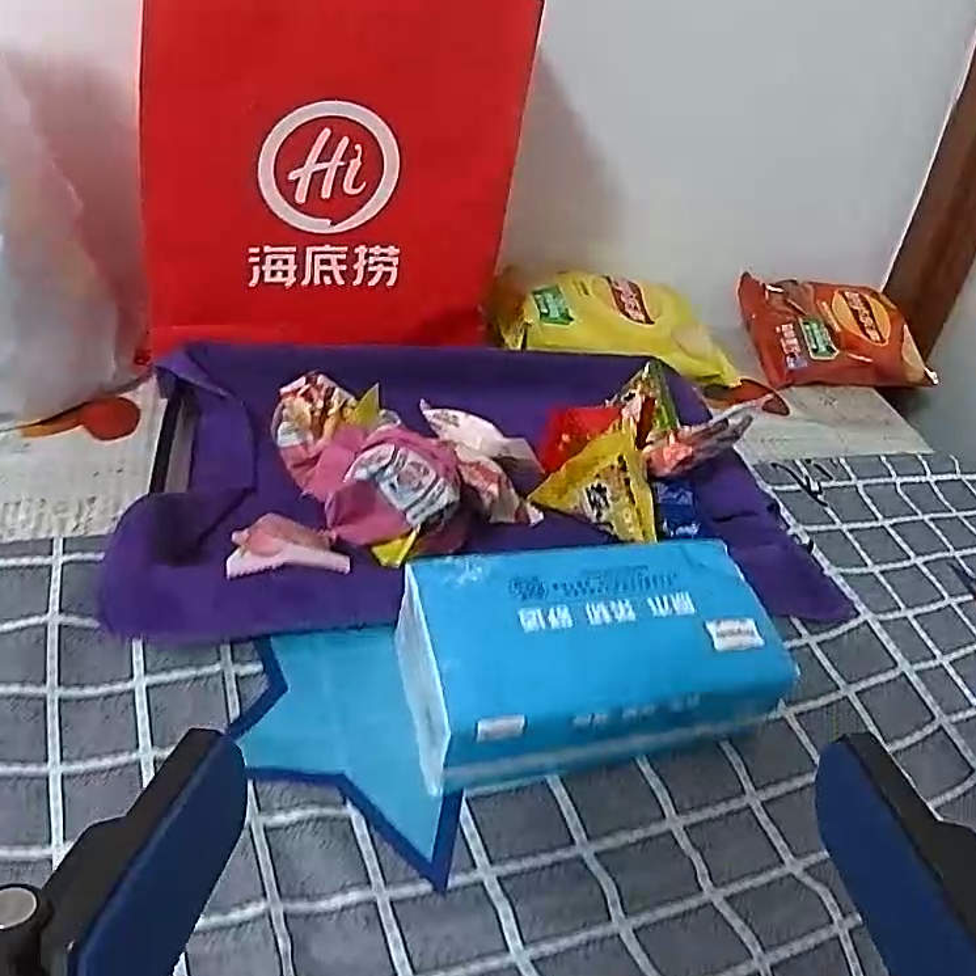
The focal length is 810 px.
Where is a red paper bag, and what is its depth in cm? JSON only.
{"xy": [330, 123], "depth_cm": 41.5}
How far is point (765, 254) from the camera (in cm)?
69.7
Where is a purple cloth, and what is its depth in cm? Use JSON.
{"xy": [163, 573], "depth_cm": 32.9}
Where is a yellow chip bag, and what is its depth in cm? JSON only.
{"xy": [570, 312], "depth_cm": 57.6}
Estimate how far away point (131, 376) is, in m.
0.49
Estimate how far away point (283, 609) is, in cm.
34.6
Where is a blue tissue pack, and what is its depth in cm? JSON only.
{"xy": [570, 655], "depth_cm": 31.2}
